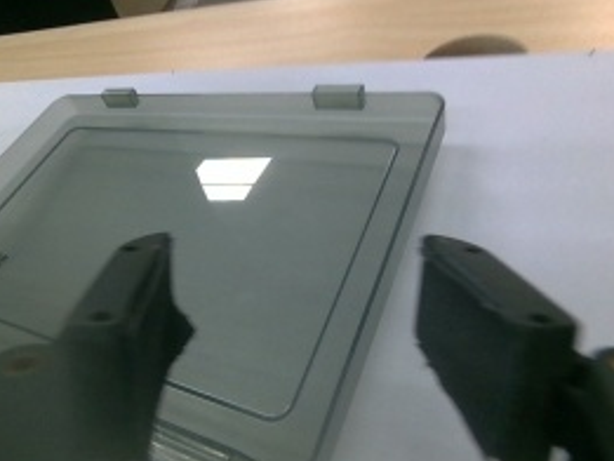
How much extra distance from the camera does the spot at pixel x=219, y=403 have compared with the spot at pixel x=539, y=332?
Around 85 millimetres

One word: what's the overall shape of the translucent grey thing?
Rectangular

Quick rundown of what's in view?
A translucent grey plastic case or lid on a white surface, two dark gripper fingers, and a strip of light wood behind.

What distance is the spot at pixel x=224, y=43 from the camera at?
Around 334 millimetres

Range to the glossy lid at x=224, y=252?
Around 195 millimetres

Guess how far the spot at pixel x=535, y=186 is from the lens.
Around 177 millimetres

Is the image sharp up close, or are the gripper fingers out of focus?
The gripper fingers are blurry and out of focus.

